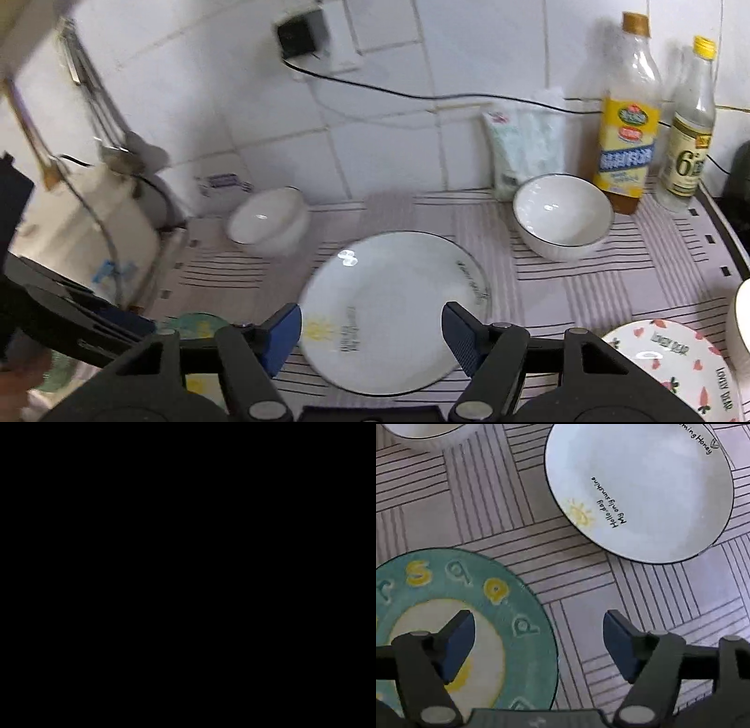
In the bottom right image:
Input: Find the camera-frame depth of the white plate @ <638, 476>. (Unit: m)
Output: About 0.319m.
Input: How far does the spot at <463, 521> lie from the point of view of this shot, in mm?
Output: That's 304mm.
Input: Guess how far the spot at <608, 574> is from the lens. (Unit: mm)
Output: Maybe 309mm.
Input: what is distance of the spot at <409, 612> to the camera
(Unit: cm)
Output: Depth: 27.8cm.
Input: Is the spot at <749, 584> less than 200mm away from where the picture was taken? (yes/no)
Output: no
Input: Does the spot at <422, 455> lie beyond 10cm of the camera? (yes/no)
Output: yes
